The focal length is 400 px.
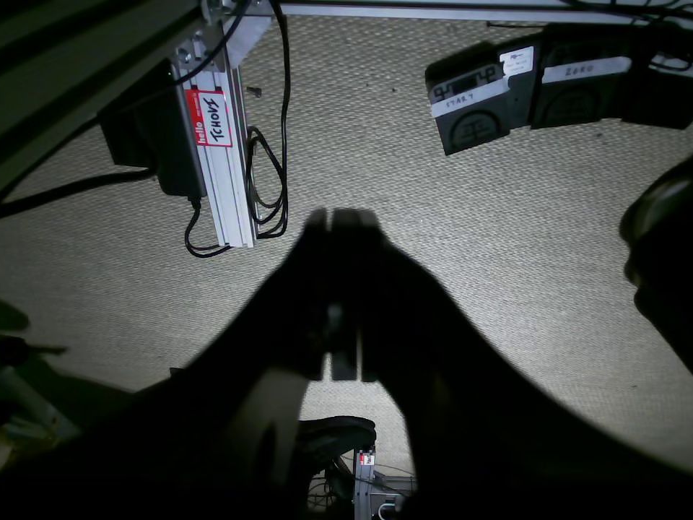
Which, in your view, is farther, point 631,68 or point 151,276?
point 151,276

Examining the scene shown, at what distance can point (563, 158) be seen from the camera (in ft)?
2.013

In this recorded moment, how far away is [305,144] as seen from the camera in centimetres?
61.1

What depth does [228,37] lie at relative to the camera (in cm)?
44.3

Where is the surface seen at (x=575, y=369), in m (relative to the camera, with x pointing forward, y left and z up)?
(1.006, -0.590, -0.282)

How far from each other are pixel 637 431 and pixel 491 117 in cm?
123.9

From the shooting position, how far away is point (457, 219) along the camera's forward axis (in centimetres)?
70.0

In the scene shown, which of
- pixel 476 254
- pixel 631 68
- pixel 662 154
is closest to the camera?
pixel 631 68

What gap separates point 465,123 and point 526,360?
2.264 feet

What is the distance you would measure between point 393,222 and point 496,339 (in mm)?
435

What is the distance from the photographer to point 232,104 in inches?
20.37

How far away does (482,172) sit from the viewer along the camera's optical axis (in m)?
0.634

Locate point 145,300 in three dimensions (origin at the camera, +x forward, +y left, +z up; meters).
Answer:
(0.894, 0.452, -0.092)

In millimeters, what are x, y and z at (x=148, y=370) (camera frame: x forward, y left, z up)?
(1091, 544, -305)

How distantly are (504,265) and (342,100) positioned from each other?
448 millimetres

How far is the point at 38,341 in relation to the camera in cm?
101.4

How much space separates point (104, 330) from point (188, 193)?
1.871 ft

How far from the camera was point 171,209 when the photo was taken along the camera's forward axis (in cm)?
72.2

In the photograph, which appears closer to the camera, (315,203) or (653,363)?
(315,203)

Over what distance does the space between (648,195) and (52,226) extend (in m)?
1.070

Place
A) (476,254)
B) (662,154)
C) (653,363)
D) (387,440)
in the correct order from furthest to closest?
(387,440), (653,363), (476,254), (662,154)

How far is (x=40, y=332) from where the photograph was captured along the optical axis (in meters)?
0.985

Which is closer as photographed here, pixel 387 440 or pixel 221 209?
pixel 221 209
